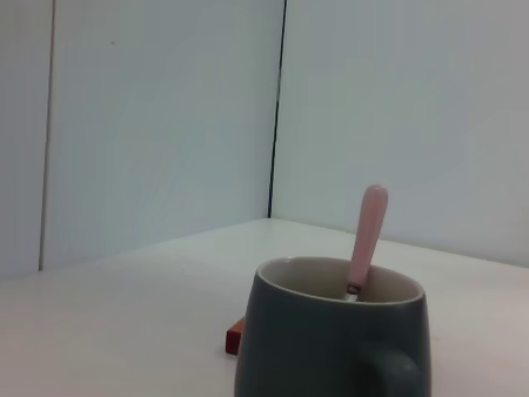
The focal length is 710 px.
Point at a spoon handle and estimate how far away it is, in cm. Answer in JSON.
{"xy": [368, 235], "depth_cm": 36.2}
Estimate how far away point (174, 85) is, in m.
0.771
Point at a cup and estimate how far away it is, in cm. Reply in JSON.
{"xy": [327, 341], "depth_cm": 29.9}
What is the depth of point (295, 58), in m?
0.947
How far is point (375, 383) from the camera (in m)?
0.287
